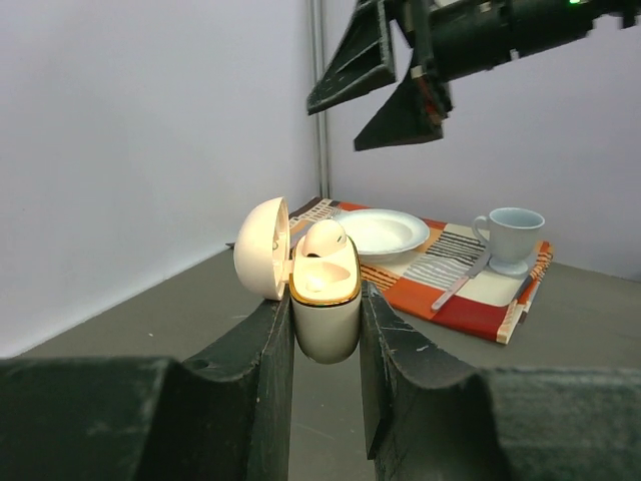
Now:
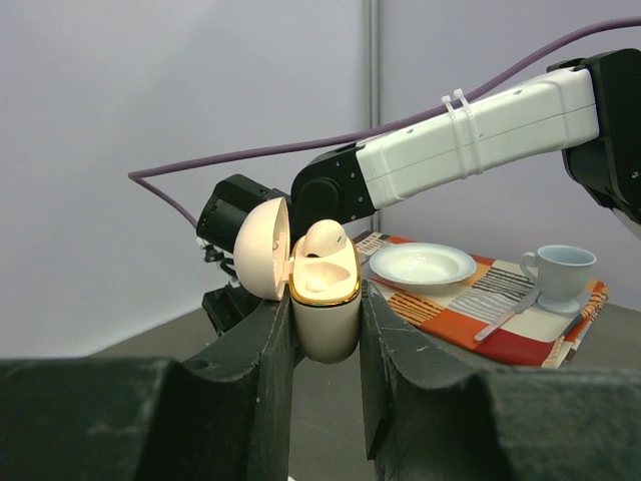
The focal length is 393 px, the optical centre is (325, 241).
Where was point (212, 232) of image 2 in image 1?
moved
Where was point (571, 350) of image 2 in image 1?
[523, 312]
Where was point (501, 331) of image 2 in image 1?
[456, 297]
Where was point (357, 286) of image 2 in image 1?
moved
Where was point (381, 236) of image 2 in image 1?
[331, 203]
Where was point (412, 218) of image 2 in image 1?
[362, 183]
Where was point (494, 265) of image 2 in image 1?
[445, 228]
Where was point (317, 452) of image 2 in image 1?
hidden
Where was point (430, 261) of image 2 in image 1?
[383, 228]
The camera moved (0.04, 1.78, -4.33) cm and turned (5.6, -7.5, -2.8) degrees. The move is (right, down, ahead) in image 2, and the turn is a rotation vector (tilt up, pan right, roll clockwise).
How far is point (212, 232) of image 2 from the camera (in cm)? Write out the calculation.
Match in image 1: it moved, so can't triangulate
Depth by eye: about 35.6 cm
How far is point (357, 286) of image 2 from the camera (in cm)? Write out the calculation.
Match in image 1: it moved, so can't triangulate
Depth by eye: about 11.9 cm
